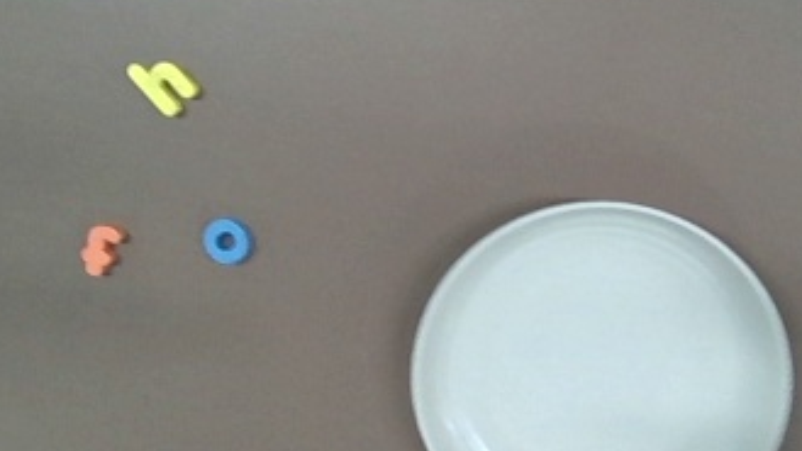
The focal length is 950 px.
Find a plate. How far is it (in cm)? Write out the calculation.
Location: (600, 371)
Edges: (413, 380), (791, 380)
Size in the image = 791 − 413 = 378 px
Real size ≈ 20.0 cm
Distance from the camera = focal length × real size / size in the image = 950 × 20.0 / 378 = 50.3 cm
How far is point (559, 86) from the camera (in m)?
0.491
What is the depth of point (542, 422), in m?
0.527
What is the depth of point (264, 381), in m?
0.549
